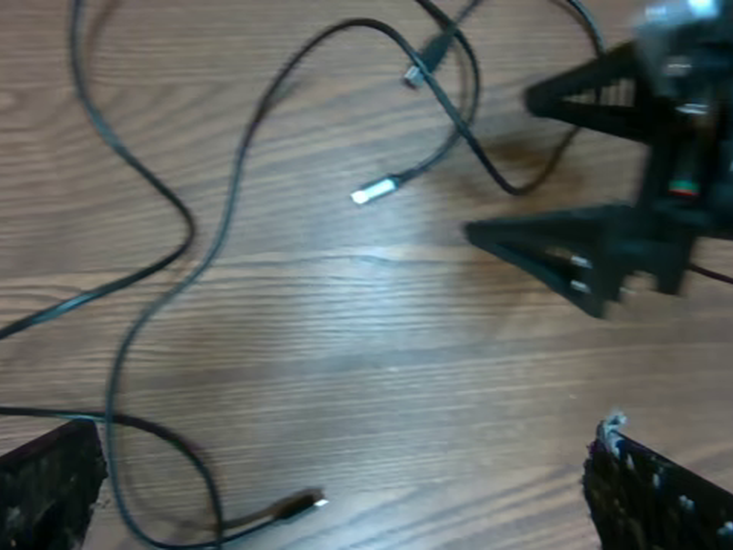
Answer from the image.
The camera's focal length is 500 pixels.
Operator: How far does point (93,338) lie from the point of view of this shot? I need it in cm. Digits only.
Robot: 31.5
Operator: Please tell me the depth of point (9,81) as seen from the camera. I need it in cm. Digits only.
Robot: 32.1
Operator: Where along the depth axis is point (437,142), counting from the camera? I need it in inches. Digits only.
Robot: 14.0
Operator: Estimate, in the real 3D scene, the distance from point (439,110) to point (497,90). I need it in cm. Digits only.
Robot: 4.7
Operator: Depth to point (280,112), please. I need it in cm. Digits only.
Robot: 34.3
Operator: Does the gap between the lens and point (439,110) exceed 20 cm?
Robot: yes
